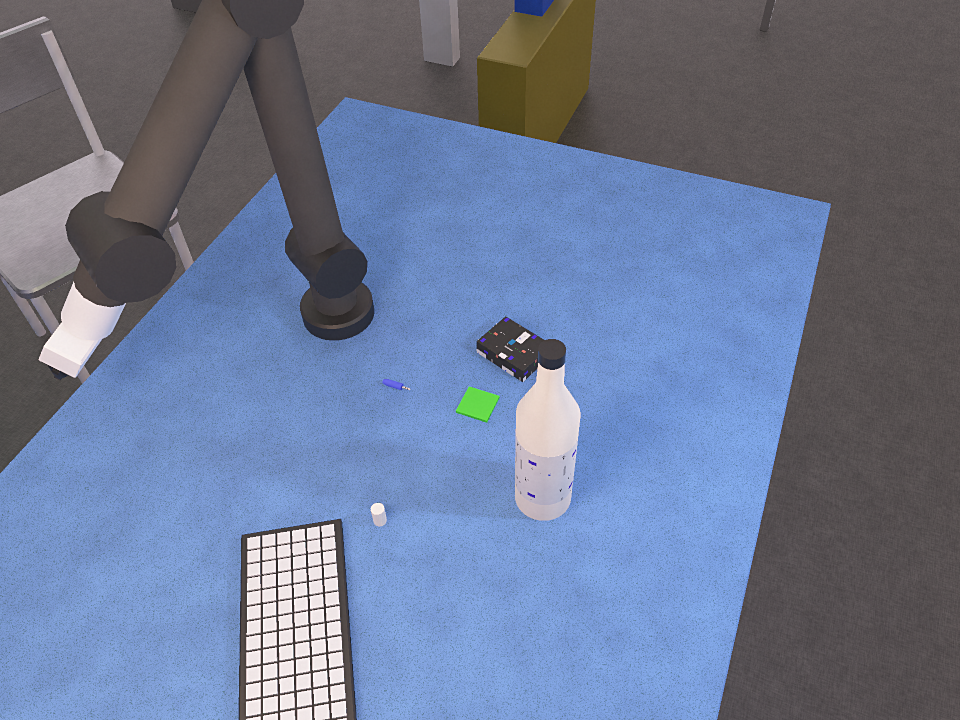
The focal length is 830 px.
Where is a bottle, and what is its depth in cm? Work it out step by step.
Location: (546, 439)
Opposite edges: (516, 428), (578, 430)
Size in the image = sqrt((578 - 516)^2 + (430 - 428)^2) = 62 px
True size: about 7.2 cm
Depth = focal length * true size / size in the image = 830 * 7.2 / 62 = 96.4 cm
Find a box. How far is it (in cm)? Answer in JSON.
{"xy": [511, 348], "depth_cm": 125.9}
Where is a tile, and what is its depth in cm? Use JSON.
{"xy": [477, 404], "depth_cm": 122.0}
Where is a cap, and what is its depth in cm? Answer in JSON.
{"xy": [378, 514], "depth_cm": 107.6}
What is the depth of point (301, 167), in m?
1.084
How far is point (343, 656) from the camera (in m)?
0.973
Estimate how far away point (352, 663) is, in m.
0.977
